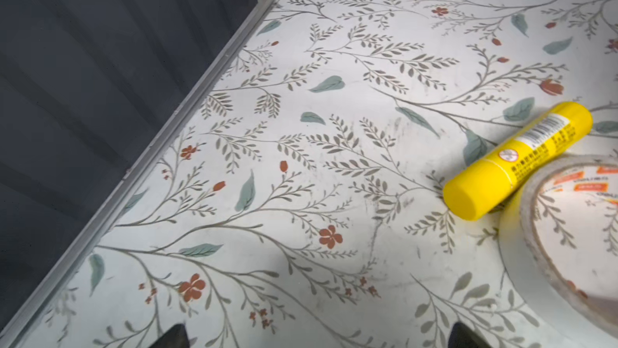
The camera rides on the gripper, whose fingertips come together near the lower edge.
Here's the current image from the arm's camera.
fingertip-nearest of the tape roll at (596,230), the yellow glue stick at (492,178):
The yellow glue stick.
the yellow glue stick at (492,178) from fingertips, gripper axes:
Right: 9.8 cm, up: 2.7 cm, forward: 7.0 cm.
